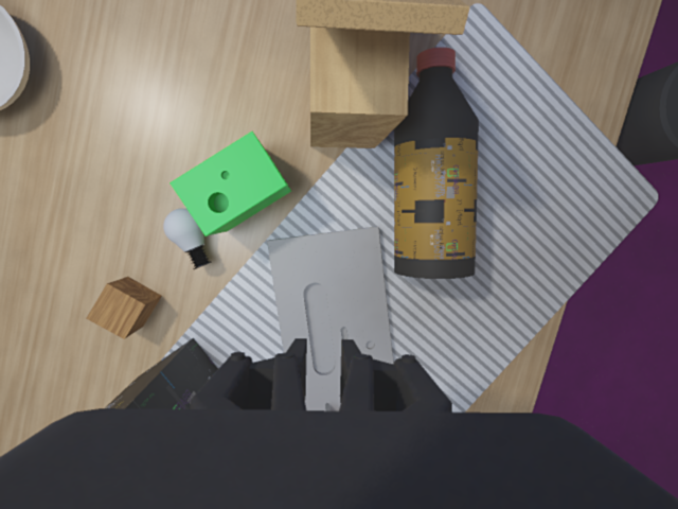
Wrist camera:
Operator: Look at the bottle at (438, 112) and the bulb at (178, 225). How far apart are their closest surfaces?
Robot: 0.156m
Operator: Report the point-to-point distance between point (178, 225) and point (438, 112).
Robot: 0.217m
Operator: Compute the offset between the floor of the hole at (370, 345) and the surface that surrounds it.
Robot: 0.004m
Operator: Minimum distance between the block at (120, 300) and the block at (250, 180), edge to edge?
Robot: 0.082m
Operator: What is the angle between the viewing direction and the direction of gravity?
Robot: 8°
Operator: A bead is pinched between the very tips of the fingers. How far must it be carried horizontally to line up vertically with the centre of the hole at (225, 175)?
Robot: 0.110m
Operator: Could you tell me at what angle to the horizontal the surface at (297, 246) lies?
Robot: 0°
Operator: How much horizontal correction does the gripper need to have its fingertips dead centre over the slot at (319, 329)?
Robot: 0.043m
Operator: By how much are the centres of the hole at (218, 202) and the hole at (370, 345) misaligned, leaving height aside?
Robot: 0.176m
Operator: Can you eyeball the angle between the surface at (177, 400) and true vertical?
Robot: 0°
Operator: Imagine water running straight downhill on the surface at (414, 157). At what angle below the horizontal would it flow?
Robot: 46°
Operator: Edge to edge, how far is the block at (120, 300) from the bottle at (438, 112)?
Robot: 0.206m
